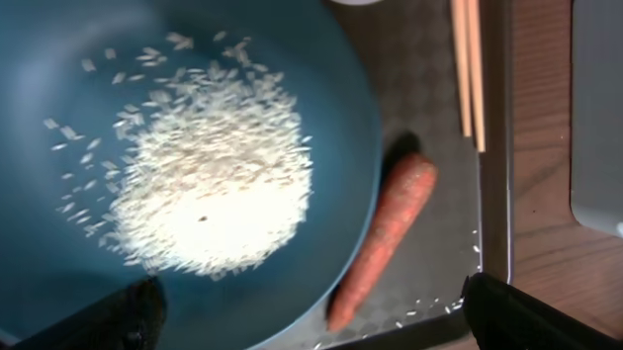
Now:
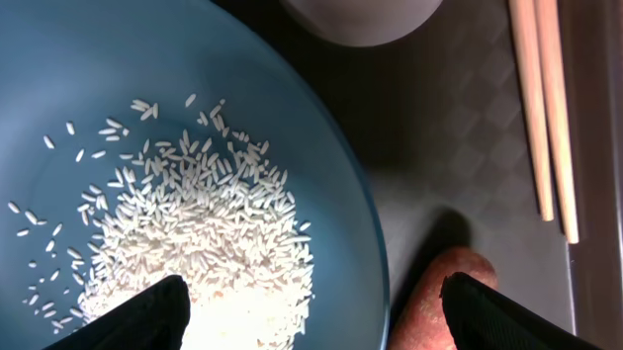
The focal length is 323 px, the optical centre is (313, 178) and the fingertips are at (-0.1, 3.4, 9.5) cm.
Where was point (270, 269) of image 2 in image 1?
[282, 170]
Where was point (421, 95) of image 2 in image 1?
[389, 44]
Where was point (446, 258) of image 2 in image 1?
[407, 159]
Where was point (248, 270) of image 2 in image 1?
[266, 170]
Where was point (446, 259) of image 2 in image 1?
[407, 159]
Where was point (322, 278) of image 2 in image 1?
[321, 177]
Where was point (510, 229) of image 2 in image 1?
[443, 143]
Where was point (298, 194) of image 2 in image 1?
[302, 114]
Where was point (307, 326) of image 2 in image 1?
[307, 216]
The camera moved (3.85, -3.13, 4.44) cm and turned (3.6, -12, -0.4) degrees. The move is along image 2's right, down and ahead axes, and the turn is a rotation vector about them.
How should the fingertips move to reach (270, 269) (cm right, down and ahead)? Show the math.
In image 1: (282, 170)
Lens distortion: small
With the camera's turn undone = (282, 170) rotated by (-3.6, 12, 0.4) degrees = (350, 190)
Disparity in x = 350 - 270 = 80 px
Pixels from centre = 350 - 313 = 37 px
Depth = (focal length * move right - pixels from centre * move ahead) / disparity = (323 * 3.85 - 37 * 4.44) / 80 = (1243.55 - 164.28) / 80 = 1079.27 / 80 = 13.5 cm
Right of the camera = (x - centre x) * depth / focal length = (270 - 313) * 13.5 / 323 = -1.8 cm
Down from the camera = (y - centre y) * depth / focal length = (269 - 178) * 13.5 / 323 = 3.8 cm
Offset = (right, down, depth) - fingertips = (-1.8, 3.8, 13.5) - (-0.1, 3.4, 9.5) = (-1.7, 0.4, 4.0) cm
Is that point where the fingertips would close? no
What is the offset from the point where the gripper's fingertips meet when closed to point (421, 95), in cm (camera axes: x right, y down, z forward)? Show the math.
In image 1: (389, 44)
Lens distortion: small
With the camera's turn undone = (389, 44) rotated by (-3.6, 12, 0.4) degrees = (463, 59)
Disparity in x = 463 - 421 = 42 px
Pixels from centre = 463 - 313 = 150 px
Depth = (focal length * move right - pixels from centre * move ahead) / disparity = (323 * 3.85 - 150 * 4.44) / 42 = (1243.55 - 666) / 42 = 577.55 / 42 = 13.8 cm
Right of the camera = (x - centre x) * depth / focal length = (421 - 313) * 13.8 / 323 = 4.6 cm
Down from the camera = (y - centre y) * depth / focal length = (95 - 178) * 13.8 / 323 = -3.5 cm
Offset = (right, down, depth) - fingertips = (4.6, -3.5, 13.8) - (-0.1, 3.4, 9.5) = (4.7, -6.9, 4.3) cm
Is that point where the fingertips would close? no
